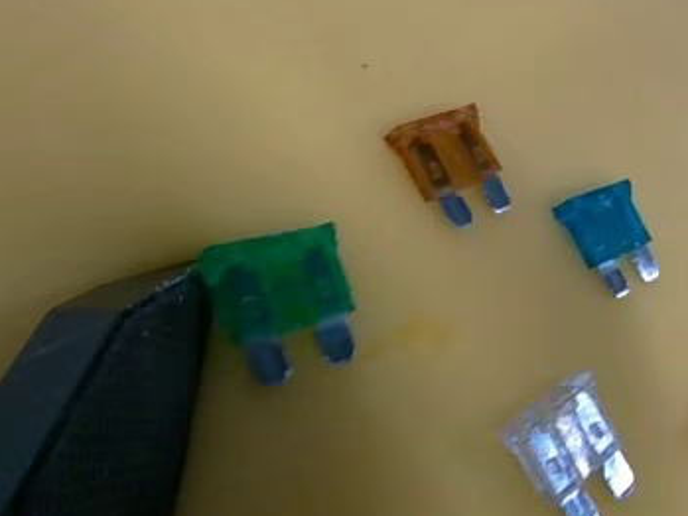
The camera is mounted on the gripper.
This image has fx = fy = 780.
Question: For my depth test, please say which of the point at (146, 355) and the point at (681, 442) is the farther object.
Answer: the point at (681, 442)

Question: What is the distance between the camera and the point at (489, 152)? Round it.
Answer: roughly 13 cm

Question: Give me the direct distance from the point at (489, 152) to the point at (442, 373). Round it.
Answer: roughly 4 cm

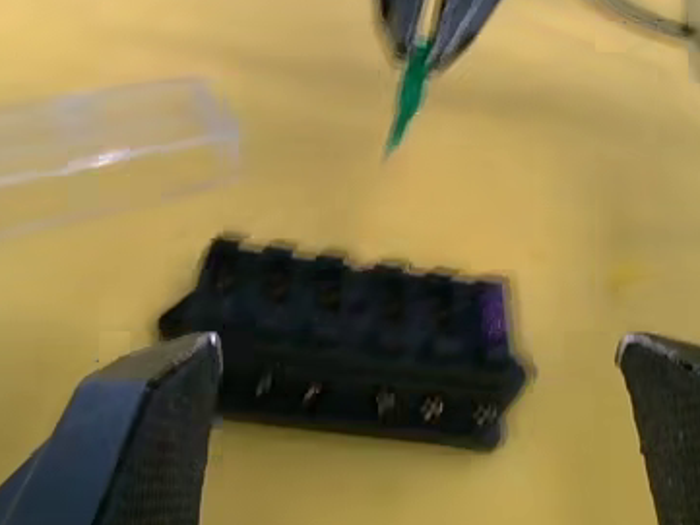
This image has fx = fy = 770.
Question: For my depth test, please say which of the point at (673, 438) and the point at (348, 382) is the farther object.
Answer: the point at (348, 382)

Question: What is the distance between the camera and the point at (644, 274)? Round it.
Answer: roughly 28 cm

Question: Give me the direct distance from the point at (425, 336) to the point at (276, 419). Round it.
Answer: roughly 5 cm

